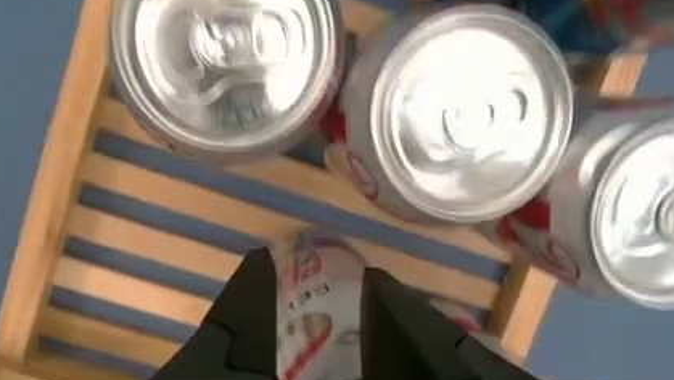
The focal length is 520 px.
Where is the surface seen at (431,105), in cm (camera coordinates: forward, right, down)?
(13.8, 2.4, -2.2)

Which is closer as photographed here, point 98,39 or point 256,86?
point 256,86

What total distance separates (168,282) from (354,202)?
0.327ft

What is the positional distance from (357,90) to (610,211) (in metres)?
0.08

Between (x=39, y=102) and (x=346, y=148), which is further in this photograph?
(x=39, y=102)

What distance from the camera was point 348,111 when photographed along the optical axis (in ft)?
0.46

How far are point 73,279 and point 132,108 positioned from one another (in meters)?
0.15

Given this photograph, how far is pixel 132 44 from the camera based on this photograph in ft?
0.41

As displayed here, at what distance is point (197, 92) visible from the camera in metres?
0.13

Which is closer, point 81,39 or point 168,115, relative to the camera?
point 168,115

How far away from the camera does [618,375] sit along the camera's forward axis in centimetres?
32.1

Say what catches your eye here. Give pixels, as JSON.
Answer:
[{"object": "white-and-red can", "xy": [314, 321]}]

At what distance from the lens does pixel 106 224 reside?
238 millimetres

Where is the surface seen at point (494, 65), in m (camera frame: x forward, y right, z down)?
(0.139, 0.040, -0.032)

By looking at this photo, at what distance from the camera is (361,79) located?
13.7 cm

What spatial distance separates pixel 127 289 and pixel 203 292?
3.7 cm

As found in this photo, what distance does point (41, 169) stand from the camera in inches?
8.71

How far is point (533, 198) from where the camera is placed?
0.537 feet
